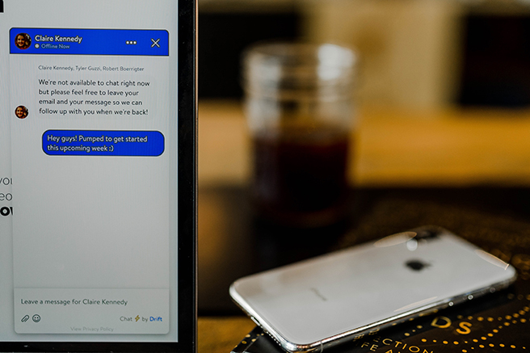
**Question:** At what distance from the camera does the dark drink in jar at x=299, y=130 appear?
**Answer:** About 568 millimetres.

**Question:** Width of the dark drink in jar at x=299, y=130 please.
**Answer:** The dark drink in jar at x=299, y=130: about 69 millimetres.

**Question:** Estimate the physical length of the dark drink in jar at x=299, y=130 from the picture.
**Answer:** About 125 millimetres, I think.

